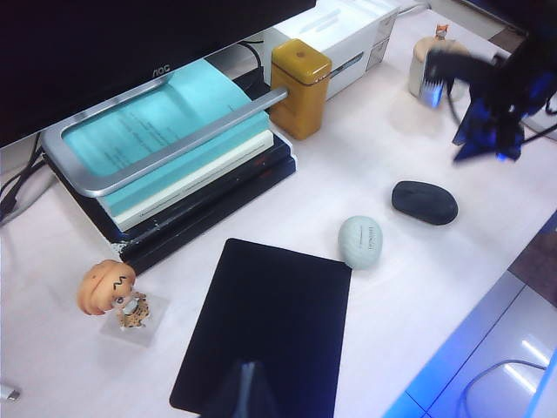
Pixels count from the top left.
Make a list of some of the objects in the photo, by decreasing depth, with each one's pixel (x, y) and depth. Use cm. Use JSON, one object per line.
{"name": "white box", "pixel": [354, 34], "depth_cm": 66.9}
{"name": "black computer mouse", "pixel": [431, 204], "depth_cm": 58.5}
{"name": "yellow canister", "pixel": [297, 66], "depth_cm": 58.4}
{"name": "teal book", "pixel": [197, 94], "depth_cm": 58.2}
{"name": "white oval object", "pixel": [360, 239], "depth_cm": 52.1}
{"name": "black mouse pad", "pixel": [284, 310], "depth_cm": 50.6}
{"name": "white usb connector", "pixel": [7, 393], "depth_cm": 42.5}
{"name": "orange-haired figurine", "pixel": [108, 285], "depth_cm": 38.2}
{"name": "black monitor", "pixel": [60, 59], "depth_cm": 37.7}

